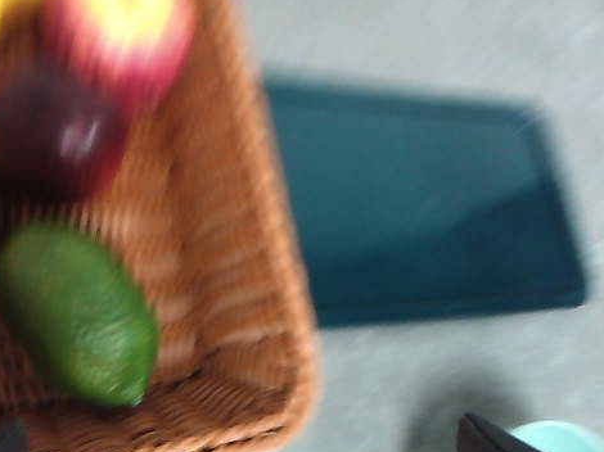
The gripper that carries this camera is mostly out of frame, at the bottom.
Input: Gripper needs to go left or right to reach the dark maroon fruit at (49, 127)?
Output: left
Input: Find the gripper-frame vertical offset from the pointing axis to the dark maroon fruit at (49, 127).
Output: 5.1 cm up
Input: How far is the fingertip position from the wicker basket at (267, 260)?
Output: about 15.1 cm
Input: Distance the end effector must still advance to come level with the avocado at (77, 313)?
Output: about 10.9 cm
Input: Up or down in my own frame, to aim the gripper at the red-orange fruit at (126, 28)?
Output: up
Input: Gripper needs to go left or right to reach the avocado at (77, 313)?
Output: left
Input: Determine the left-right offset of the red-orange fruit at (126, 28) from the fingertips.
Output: 5.3 cm left
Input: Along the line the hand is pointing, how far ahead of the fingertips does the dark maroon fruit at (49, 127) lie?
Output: about 14.0 cm
